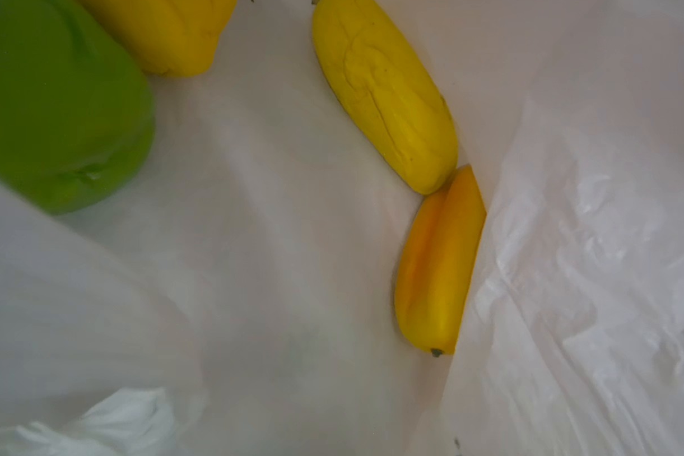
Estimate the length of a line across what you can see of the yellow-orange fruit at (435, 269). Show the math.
Actual size: about 10.8 cm
Edge pixels: (417, 347), (459, 169)
Size in pixels = sqrt((459 - 417)^2 + (347 - 169)^2) = 183 px
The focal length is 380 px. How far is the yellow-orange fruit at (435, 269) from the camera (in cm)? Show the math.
Depth = focal length * actual size / size in pixels = 380 * 10.8 / 183 = 22.4 cm
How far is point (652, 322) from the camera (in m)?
0.103
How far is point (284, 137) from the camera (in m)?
0.214
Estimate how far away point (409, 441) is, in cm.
21.3
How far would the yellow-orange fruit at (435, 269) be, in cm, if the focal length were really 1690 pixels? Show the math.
Depth = focal length * actual size / size in pixels = 1690 * 10.8 / 183 = 99.7 cm
